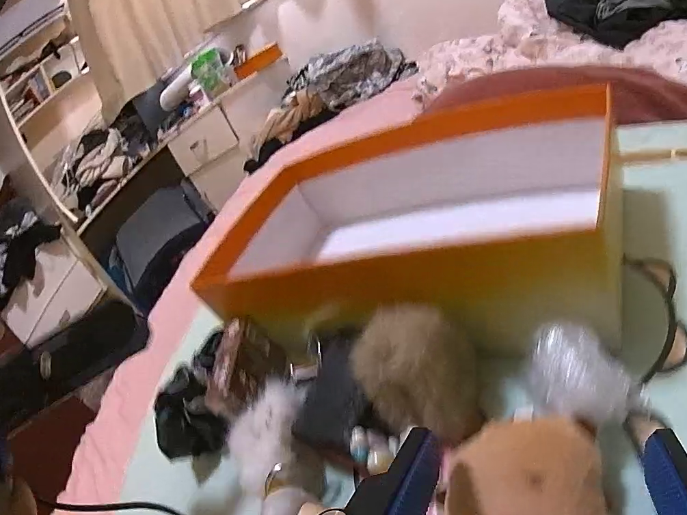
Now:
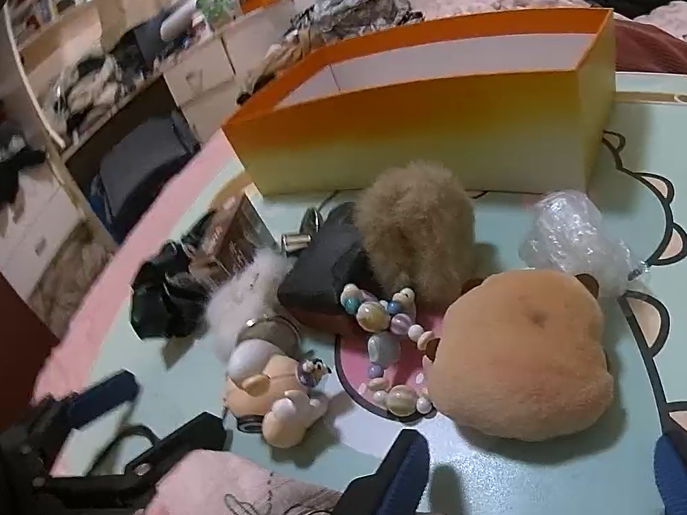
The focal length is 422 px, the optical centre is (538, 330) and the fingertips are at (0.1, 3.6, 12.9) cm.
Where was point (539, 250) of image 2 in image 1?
[536, 388]
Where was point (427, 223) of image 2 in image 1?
[421, 379]
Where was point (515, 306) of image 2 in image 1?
[514, 465]
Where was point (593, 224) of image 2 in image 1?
[589, 362]
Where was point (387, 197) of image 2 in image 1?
[380, 349]
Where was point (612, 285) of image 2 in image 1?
[611, 419]
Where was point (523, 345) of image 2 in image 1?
[522, 508]
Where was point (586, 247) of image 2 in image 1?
[582, 387]
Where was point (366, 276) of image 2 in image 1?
[372, 418]
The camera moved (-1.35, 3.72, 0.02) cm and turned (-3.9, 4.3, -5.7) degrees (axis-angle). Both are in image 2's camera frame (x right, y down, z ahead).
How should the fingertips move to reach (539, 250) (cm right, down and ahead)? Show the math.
Match in image 1: (536, 388)
Lens distortion: small
Corrected for the turn = (536, 388) rotated by (3.9, -4.3, 5.7) degrees = (500, 357)
Shift in y = 357 - 250 = 107 px
Pixels from centre = 357 - 330 = 27 px
Depth = (focal length · move down - pixels from centre · move ahead) / shift = (422 · 3.72 - 27 · 0.02) / 107 = (1569.84 - 0.54) / 107 = 1569.3 / 107 = 14.7 cm
Right of the camera = (x - centre x) · depth / focal length = (539 - 538) · 14.7 / 422 = 0.0 cm
Down from the camera = (y - centre y) · depth / focal length = (250 - 330) · 14.7 / 422 = -2.8 cm
Offset = (right, down, depth) - fingertips = (0.0, -2.8, 14.7) - (0.1, 3.6, 12.9) = (-0.1, -6.4, 1.8) cm
If I closed now, would that point be between the fingertips? no
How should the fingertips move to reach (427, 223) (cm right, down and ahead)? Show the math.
Match in image 1: (421, 379)
Lens distortion: small
Corrected for the turn = (421, 379) rotated by (3.9, -4.3, 5.7) degrees = (384, 337)
Shift in y = 337 - 223 = 114 px
Pixels from centre = 337 - 330 = 7 px
Depth = (focal length · move down - pixels from centre · move ahead) / shift = (422 · 3.72 - 7 · 0.02) / 114 = (1569.84 - 0.14) / 114 = 1569.7 / 114 = 13.8 cm
Right of the camera ≈ -3.8 cm
Down from the camera ≈ -3.7 cm
Offset = (right, down, depth) - fingertips = (-3.8, -3.7, 13.8) - (0.1, 3.6, 12.9) = (-3.9, -7.3, 0.9) cm
If I closed now, would that point be between the fingertips? no
